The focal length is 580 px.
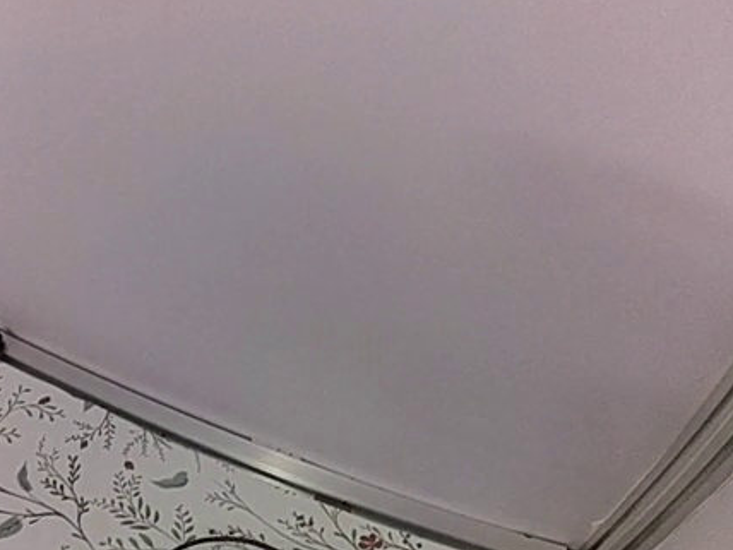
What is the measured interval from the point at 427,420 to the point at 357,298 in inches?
4.02

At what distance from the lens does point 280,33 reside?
0.25 metres

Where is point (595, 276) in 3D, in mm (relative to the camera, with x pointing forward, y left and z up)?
(275, -113, 0)

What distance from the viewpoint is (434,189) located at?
27.6 centimetres

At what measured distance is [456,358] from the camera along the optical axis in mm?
335

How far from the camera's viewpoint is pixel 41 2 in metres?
0.28

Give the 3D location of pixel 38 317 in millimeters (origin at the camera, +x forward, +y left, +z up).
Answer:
(461, 290, -34)

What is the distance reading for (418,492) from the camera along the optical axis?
42.6 cm

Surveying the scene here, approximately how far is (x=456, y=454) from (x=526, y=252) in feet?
0.57

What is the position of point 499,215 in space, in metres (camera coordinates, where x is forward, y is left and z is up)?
(0.274, -0.063, 0.029)

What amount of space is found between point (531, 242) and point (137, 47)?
0.23 meters

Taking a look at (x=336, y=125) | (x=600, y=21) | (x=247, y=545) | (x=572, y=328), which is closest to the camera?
(x=600, y=21)

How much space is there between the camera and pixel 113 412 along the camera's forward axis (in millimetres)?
439

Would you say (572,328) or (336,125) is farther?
(572,328)

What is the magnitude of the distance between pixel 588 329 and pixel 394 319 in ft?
0.36

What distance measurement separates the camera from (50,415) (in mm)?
421

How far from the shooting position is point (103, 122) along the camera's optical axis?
31.3cm

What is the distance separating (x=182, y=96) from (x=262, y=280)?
0.12 metres

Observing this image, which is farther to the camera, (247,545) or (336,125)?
(247,545)

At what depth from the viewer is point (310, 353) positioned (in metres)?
0.37

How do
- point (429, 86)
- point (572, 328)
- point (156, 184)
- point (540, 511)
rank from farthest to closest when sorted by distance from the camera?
point (540, 511)
point (156, 184)
point (572, 328)
point (429, 86)

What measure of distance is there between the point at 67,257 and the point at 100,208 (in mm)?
71

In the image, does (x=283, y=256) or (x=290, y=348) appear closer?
(x=283, y=256)
